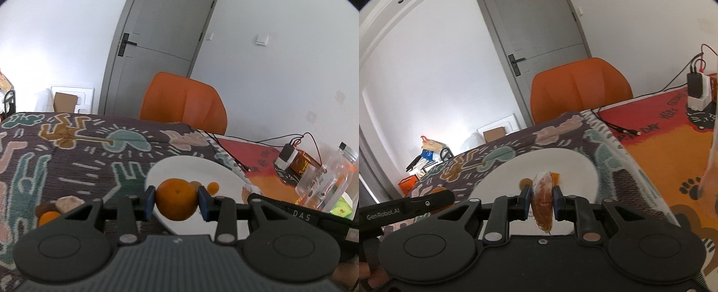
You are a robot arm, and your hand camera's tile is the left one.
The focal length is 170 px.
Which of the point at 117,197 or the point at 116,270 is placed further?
the point at 117,197

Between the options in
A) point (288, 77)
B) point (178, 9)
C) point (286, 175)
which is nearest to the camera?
point (286, 175)

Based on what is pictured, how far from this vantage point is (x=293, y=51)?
0.680m

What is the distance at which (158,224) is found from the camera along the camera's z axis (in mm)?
219

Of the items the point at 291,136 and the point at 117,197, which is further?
the point at 291,136

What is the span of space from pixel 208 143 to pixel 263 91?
709 mm

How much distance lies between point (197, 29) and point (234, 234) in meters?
1.909

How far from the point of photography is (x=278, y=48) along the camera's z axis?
0.770 m

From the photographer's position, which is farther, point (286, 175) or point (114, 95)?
point (114, 95)

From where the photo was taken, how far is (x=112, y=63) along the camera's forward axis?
4.399 ft

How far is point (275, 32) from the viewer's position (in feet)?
2.505

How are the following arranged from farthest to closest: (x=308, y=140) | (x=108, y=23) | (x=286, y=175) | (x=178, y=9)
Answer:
(x=178, y=9) → (x=108, y=23) → (x=308, y=140) → (x=286, y=175)

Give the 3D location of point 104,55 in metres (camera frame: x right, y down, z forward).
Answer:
(-0.679, -0.885, 1.273)

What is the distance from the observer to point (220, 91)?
1284mm

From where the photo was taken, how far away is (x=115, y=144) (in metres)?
0.356

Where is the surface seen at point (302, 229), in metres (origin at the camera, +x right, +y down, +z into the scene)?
(0.056, 0.036, 0.053)

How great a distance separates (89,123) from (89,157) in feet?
0.509

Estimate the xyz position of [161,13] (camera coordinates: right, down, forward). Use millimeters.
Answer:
(-160, -1323, 1214)

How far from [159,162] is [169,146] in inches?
5.19

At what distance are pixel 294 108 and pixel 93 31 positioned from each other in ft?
5.541

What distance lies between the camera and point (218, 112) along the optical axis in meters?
0.861

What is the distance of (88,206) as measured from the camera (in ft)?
0.277

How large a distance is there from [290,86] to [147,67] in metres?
1.294
